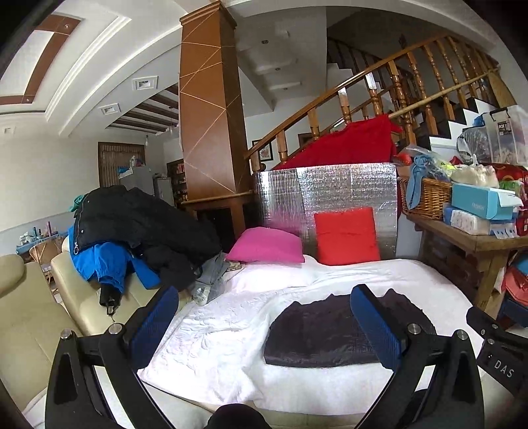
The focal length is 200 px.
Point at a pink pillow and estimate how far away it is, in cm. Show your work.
Position in the image: (257, 245)
Edges: (234, 243), (302, 246)
Size in pixels = sqrt((302 - 234)^2 + (246 - 243)^2) = 68 px
True size ≈ 36.4 cm
Depth = focal length * true size / size in pixels = 200 * 36.4 / 68 = 107.1 cm
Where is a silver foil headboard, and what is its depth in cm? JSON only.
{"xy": [290, 195], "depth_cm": 136.3}
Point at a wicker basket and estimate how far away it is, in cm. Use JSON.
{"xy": [435, 194], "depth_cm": 72.9}
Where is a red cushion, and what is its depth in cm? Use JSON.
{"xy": [345, 234], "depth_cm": 119.6}
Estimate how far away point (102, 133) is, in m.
2.935
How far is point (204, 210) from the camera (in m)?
1.311
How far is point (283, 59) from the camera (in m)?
2.432
